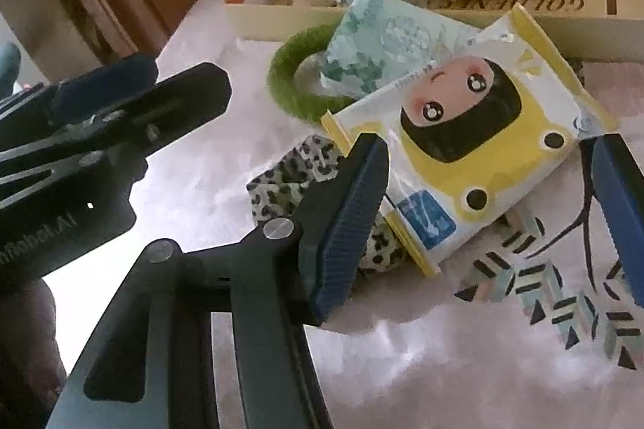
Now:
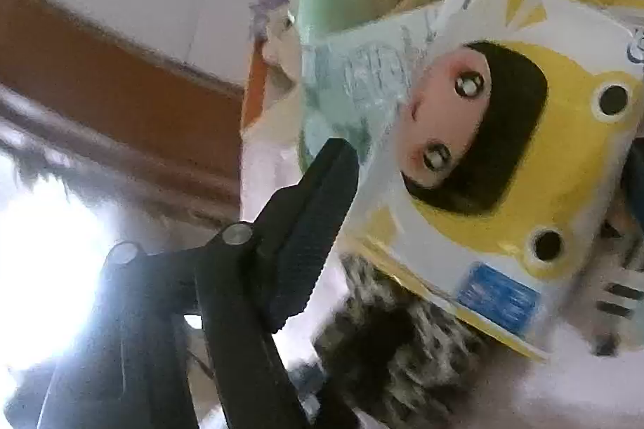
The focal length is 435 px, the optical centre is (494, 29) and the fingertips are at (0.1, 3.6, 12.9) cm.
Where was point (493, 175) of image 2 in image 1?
[462, 141]
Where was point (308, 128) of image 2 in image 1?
[336, 41]
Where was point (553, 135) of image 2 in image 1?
[510, 139]
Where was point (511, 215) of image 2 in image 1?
[462, 170]
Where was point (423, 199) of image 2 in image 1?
[408, 132]
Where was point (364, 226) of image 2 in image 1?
[356, 125]
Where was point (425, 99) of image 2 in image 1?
[444, 74]
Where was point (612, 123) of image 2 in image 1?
[547, 152]
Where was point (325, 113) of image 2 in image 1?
[357, 41]
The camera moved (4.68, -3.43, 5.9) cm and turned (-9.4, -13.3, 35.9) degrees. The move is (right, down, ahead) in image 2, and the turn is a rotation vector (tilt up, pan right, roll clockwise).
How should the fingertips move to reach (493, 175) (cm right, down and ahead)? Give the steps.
Match in image 1: (462, 141)
Lens distortion: small
With the camera's turn undone = (462, 141) rotated by (9.4, 13.3, -35.9) degrees = (607, 40)
Shift in y = 40 − 175 = -135 px
Pixels from centre = 40 − 29 = 11 px
Depth = (focal length × move down − pixels from centre × move ahead) ÷ shift = (435 × (-3.43) − 11 × 5.9) ÷ (-135) = (-1492.05 − 64.9) ÷ (-135) = -1556.95 ÷ (-135) = 11.5 cm
Right of the camera = (x − centre x) × depth ÷ focal length = (493 − 494) × 11.5 ÷ 435 = 0.0 cm
Down from the camera = (y − centre y) × depth ÷ focal length = (175 − 29) × 11.5 ÷ 435 = 3.9 cm
From the fingertips = (right, down, depth) − fingertips = (0.0, 3.9, 11.5) − (0.1, 3.6, 12.9) = (-0.1, 0.3, -1.4) cm
Between the fingers? yes
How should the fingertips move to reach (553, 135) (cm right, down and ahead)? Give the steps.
Match in image 1: (510, 139)
Lens distortion: small
With the camera's turn undone = (510, 139) rotated by (9.4, 13.3, -35.9) degrees = (648, 11)
Shift in y = 11 − 135 = -124 px
Pixels from centre = 11 − 29 = -18 px
Depth = (focal length × move down − pixels from centre × move ahead) ÷ shift = (435 × (-3.43) − (-18) × 5.9) ÷ (-124) = (-1492.05 − (-106.2)) ÷ (-124) = -1385.85 ÷ (-124) = 11.2 cm
Right of the camera = (x − centre x) × depth ÷ focal length = (553 − 494) × 11.2 ÷ 435 = 1.5 cm
Down from the camera = (y − centre y) × depth ÷ focal length = (135 − 29) × 11.2 ÷ 435 = 2.7 cm
From the fingertips = (right, down, depth) − fingertips = (1.5, 2.7, 11.2) − (0.1, 3.6, 12.9) = (1.4, -0.9, -1.7) cm
Between the fingers? maybe
